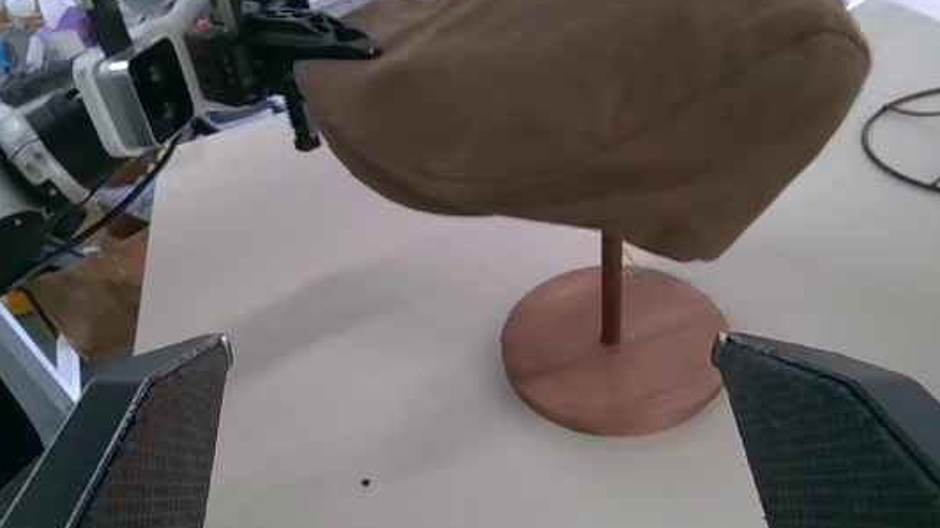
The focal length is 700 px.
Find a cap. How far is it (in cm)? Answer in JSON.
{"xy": [610, 67], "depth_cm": 28.8}
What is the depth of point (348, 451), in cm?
44.9
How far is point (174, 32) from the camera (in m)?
0.38
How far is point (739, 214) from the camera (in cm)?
30.5
